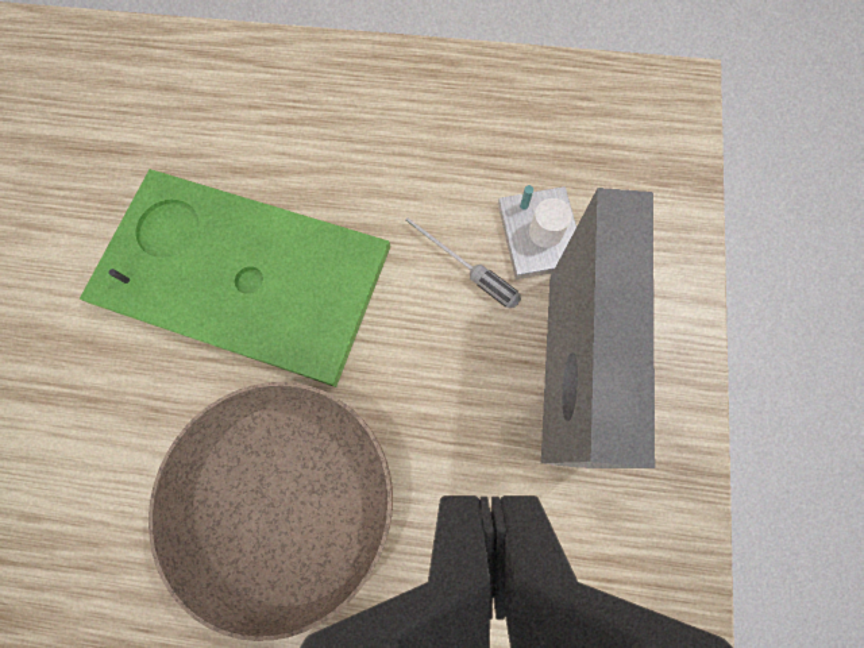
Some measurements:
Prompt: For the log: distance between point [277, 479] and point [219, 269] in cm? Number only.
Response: 15

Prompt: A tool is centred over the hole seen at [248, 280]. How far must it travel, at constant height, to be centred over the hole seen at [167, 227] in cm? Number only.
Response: 8

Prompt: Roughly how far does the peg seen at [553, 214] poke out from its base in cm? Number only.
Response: 3

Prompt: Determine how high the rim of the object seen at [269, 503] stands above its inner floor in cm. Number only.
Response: 4

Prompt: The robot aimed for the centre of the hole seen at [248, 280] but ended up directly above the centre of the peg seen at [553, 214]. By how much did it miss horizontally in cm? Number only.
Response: 22

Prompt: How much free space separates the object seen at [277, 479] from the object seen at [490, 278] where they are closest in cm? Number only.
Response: 12

